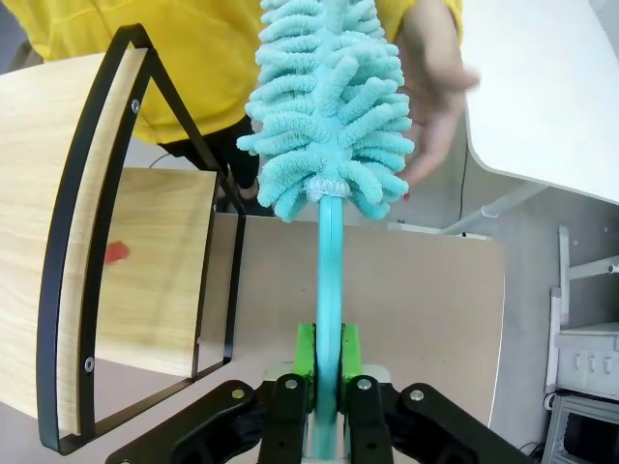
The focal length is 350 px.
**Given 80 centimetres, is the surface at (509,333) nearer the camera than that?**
no

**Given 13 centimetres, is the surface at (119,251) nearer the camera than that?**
no

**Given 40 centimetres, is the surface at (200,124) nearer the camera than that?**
no

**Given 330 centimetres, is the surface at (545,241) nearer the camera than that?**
yes

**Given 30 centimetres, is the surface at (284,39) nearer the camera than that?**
yes

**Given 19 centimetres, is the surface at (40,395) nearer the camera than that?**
yes

